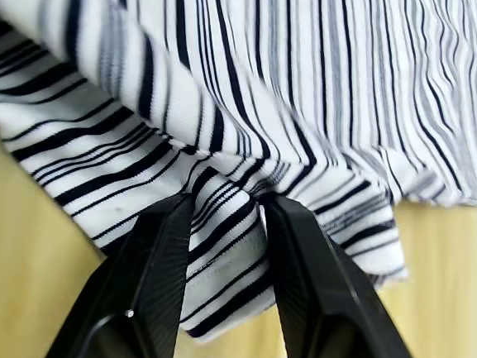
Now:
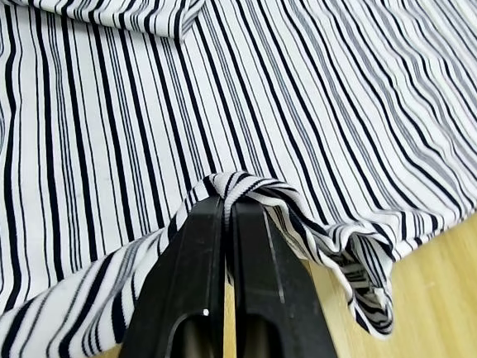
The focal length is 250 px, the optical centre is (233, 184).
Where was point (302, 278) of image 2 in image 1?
on the gripper
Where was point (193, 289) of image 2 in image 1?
on the gripper
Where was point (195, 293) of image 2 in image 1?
on the gripper
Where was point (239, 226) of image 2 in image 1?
on the gripper
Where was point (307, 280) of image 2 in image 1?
on the gripper
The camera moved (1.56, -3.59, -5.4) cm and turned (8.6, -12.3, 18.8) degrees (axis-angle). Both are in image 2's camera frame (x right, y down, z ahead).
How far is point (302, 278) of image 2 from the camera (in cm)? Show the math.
Match in image 1: it moves with the camera, so can't triangulate
Depth by eye: about 6.0 cm
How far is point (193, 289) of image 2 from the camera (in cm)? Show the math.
Match in image 1: it moves with the camera, so can't triangulate
Depth by eye: about 5.6 cm
